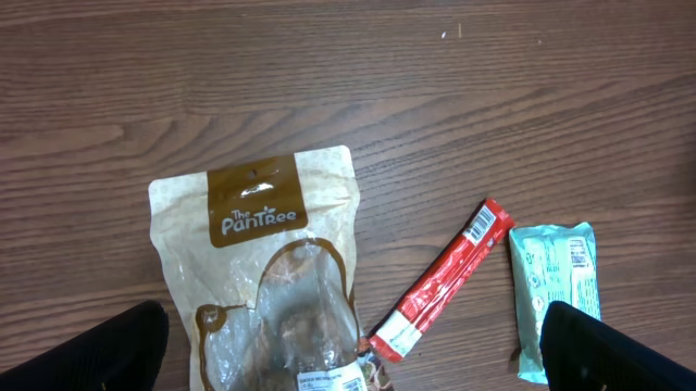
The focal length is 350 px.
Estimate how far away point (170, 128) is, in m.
0.276
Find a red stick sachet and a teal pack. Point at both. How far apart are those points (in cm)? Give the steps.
Red stick sachet: at (426, 299), depth ≈ 28.6 cm
Teal pack: at (555, 250), depth ≈ 29.6 cm
Difference in the image plane ≈ 11.7 cm
Depth difference = 29.6 - 28.6 = 1.0 cm
Distance = √(difference in the image plane² + depth difference²) = √(11.7² + 1.0²) = 11.7 cm
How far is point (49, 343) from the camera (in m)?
0.252
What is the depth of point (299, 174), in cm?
27.8
